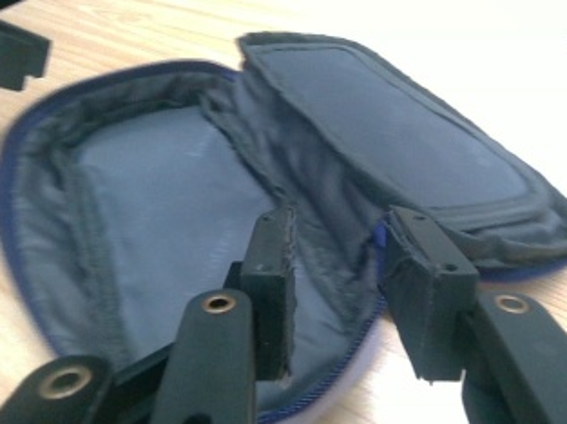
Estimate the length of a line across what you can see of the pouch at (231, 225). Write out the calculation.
Actual size ~ 23.6 cm
Edge pixels: (50, 342), (433, 97)
Size in pixels = sqrt((433 - 50)**2 + (342 - 97)**2) = 455 px
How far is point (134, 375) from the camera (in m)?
0.061
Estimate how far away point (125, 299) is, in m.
0.172
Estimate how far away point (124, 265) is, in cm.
18.3
